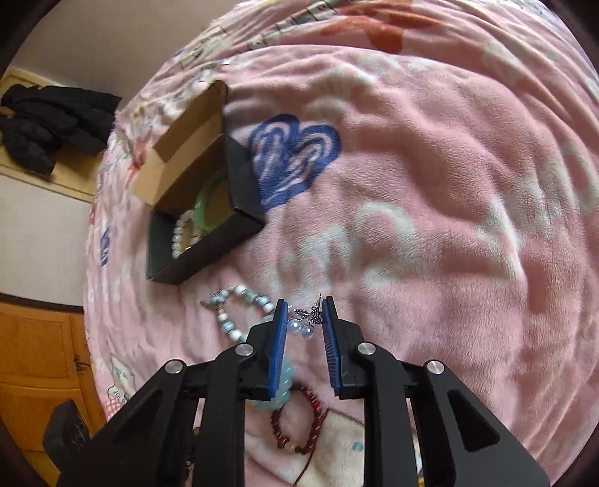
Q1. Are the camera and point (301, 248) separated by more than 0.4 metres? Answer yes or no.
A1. No.

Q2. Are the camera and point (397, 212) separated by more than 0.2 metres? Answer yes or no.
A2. No.

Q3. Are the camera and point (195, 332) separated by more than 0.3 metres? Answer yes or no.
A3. No.

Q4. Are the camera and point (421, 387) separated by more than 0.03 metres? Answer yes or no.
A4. Yes.

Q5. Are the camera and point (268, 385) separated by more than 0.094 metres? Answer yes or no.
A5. No.

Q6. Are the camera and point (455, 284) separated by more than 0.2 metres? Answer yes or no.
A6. No.

